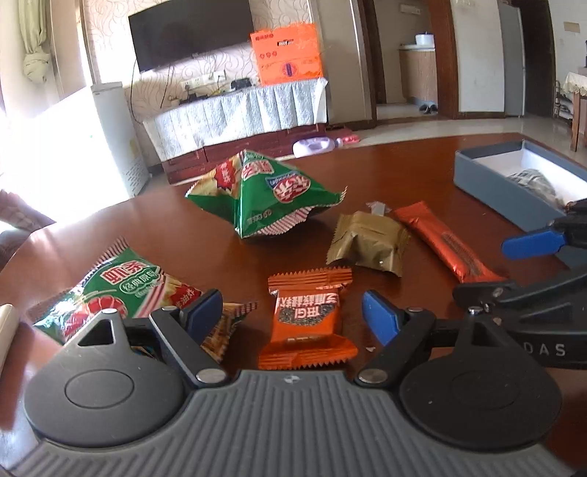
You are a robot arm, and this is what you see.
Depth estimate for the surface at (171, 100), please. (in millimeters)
1890 millimeters.

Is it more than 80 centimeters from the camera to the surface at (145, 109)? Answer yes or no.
Yes.

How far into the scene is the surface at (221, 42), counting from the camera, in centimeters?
164.9 centimeters.

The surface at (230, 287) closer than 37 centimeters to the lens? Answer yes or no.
Yes.

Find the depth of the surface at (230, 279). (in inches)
8.5 inches.

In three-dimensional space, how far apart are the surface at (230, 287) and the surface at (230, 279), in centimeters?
0.9 centimeters.

